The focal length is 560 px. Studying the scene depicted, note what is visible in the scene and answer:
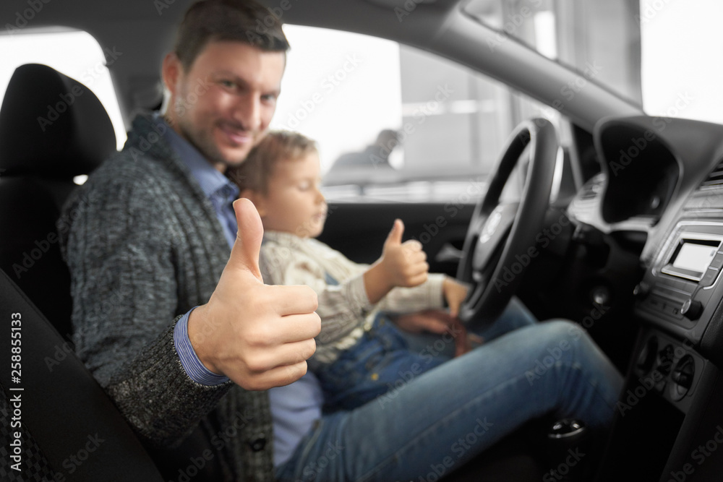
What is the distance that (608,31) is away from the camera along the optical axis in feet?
8.07

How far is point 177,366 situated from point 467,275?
0.78 m

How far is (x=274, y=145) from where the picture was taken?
2.98ft

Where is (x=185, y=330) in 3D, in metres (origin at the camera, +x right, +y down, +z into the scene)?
(-0.17, 0.08, 0.53)

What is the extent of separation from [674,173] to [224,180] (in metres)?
0.85

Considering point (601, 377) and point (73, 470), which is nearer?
point (73, 470)

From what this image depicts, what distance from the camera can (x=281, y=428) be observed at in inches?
33.2

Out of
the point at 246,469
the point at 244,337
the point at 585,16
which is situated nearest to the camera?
the point at 244,337

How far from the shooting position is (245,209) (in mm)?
424

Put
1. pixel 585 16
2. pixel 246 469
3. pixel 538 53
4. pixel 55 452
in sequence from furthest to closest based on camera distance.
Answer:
pixel 585 16
pixel 538 53
pixel 246 469
pixel 55 452

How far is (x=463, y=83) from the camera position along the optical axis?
11.8 feet

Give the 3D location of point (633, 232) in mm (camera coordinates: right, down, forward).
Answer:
(513, -16, 1050)

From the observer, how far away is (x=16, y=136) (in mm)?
811

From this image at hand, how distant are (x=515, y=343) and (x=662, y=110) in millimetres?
591

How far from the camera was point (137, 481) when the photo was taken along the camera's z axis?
0.59 metres

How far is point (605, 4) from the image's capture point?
2525mm

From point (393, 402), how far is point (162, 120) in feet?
1.80

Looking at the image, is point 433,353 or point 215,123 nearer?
point 215,123

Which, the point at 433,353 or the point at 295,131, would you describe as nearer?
the point at 295,131

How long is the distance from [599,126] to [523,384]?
551 millimetres

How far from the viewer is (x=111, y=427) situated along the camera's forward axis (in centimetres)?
59

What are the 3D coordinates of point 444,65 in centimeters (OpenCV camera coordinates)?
(20, -43, 136)

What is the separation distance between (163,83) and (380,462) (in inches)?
28.3
